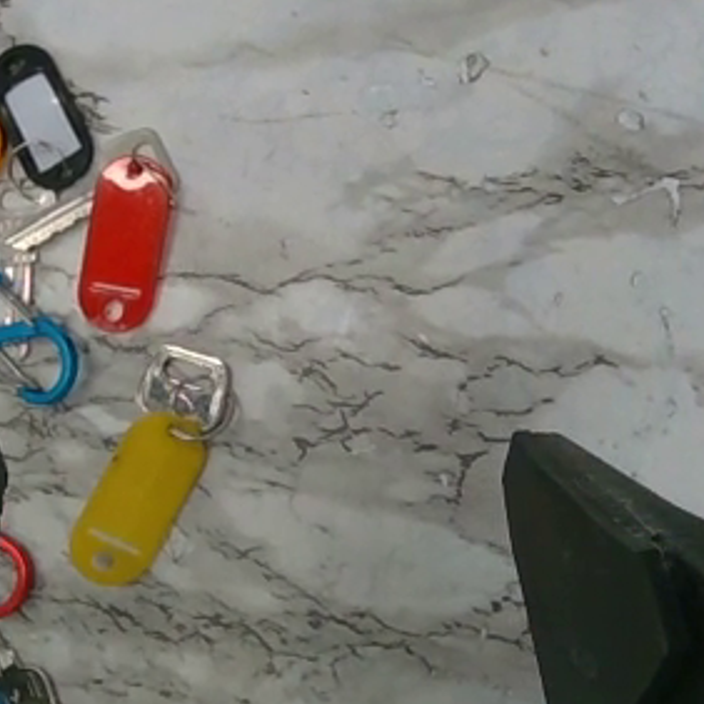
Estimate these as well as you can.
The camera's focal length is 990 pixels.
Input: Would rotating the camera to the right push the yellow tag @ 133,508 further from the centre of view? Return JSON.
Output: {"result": "yes"}
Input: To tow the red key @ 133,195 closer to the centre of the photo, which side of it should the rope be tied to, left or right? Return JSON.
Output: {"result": "right"}
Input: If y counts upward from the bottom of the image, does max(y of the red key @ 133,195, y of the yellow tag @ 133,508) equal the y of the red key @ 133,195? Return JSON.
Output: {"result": "yes"}
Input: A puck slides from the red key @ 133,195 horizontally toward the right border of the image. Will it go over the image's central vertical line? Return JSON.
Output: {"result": "yes"}
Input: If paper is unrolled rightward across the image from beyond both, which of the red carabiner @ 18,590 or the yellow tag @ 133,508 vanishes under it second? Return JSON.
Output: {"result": "the yellow tag"}
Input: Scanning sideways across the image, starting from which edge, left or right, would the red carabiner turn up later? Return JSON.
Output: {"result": "right"}
